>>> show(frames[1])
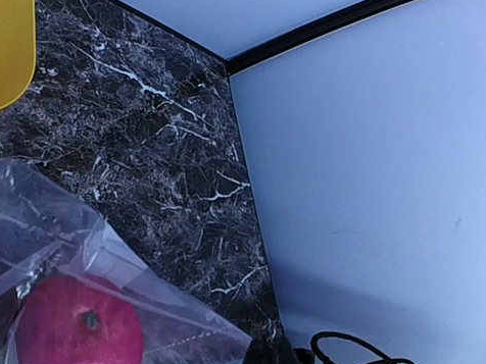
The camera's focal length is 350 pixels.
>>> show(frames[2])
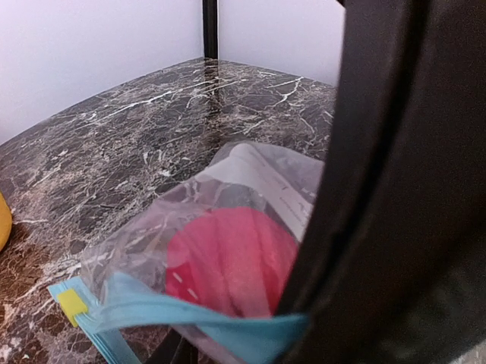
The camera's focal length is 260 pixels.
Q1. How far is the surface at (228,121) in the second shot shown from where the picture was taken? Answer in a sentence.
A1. The z-distance from the camera to the surface at (228,121) in the second shot shown is 0.344 metres.

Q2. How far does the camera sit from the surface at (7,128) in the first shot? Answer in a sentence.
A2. From the lens, the surface at (7,128) in the first shot is about 0.318 metres away.

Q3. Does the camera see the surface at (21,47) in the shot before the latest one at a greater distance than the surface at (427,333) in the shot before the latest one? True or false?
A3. false

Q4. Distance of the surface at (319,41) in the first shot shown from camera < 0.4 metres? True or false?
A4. false

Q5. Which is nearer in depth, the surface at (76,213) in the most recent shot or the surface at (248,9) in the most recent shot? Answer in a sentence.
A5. Of the surface at (76,213) in the most recent shot and the surface at (248,9) in the most recent shot, the camera is closer to the surface at (76,213) in the most recent shot.

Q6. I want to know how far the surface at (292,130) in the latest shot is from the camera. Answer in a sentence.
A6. The surface at (292,130) in the latest shot lies at roughly 0.326 metres from the camera.

